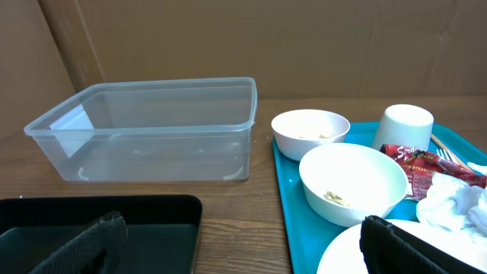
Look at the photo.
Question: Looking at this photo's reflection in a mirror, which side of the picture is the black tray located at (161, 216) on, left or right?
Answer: Right.

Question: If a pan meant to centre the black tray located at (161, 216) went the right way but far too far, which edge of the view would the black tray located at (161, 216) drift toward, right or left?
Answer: Right.

